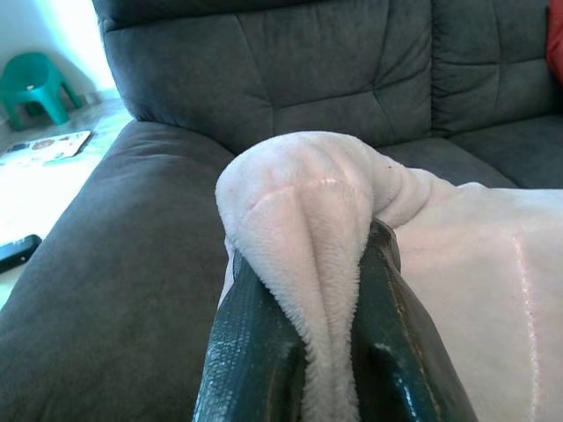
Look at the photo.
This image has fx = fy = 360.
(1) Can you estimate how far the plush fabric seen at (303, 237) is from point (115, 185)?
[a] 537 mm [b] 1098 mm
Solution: [a]
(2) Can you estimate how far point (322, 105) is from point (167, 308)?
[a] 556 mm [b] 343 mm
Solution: [a]
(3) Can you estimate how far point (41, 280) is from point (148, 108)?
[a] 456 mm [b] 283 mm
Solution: [a]
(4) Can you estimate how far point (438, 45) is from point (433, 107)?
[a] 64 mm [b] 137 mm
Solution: [b]
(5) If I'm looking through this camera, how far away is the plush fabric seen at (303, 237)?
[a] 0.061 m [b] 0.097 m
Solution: [a]
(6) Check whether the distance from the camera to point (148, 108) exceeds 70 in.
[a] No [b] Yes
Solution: [a]
